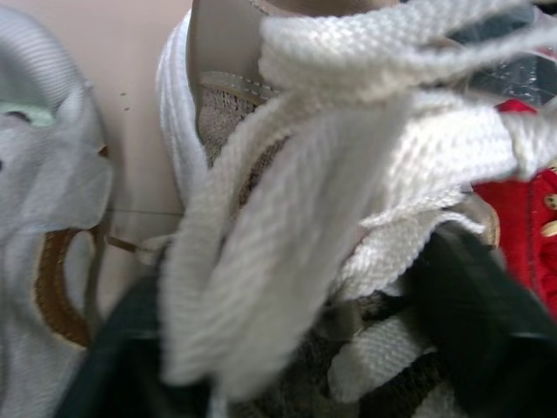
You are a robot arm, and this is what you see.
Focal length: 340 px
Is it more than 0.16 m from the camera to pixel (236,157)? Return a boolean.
false

